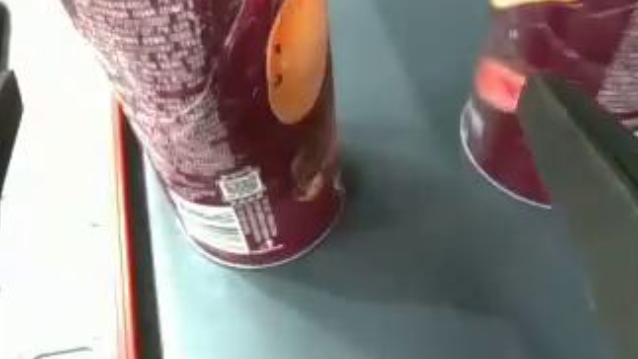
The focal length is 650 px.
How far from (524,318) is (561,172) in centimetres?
12.5

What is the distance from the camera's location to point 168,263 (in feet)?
0.840

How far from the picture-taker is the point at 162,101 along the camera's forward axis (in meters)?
0.157

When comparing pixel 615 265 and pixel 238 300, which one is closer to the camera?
pixel 615 265

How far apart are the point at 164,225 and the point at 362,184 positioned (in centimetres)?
8.2

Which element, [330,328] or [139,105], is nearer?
[139,105]

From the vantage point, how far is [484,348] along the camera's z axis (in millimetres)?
225

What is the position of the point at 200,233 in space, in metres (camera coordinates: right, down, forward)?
(-0.043, 0.019, 0.229)

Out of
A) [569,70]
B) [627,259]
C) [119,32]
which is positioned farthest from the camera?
[569,70]

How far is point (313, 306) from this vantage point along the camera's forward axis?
0.238 m

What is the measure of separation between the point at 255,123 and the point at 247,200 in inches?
1.37

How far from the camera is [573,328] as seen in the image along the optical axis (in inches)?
8.87

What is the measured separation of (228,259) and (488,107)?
0.351 ft

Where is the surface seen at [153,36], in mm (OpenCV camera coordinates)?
(-37, -32, 137)

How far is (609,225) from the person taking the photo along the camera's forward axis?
0.103m

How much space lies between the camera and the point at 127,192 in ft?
0.907

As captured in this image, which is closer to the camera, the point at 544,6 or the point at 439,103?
the point at 544,6

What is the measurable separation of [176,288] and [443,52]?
0.506 ft

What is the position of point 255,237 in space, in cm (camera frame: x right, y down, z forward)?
(-2.3, 2.0, 22.5)

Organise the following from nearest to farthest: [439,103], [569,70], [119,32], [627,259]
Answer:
[627,259]
[119,32]
[569,70]
[439,103]

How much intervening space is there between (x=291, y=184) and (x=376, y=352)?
0.214 ft

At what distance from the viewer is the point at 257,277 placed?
24.6 centimetres

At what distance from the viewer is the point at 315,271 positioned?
0.244 m
